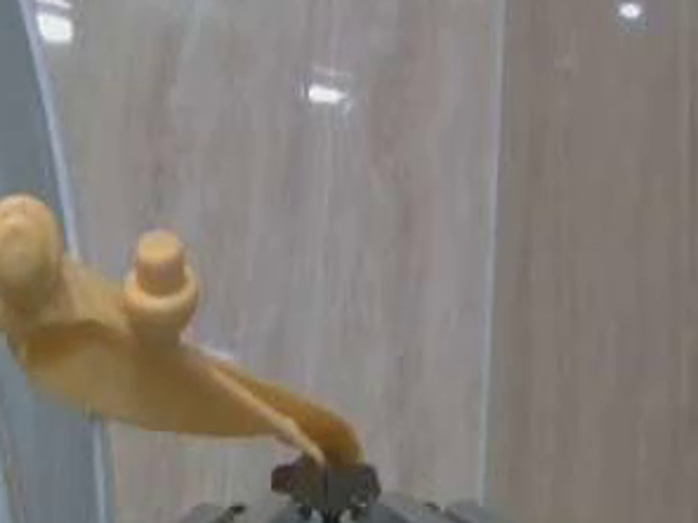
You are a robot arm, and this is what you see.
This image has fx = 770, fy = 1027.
depth to the spot at pixel 227,300:
0.607 metres.
the spot at pixel 385,199 camera range:
0.651 metres.
distance from camera to the spot at pixel 670,415:
0.469 metres.
the spot at pixel 515,368 z-depth:
0.643 metres.
distance camera to the spot at pixel 630,420:
0.506 metres.
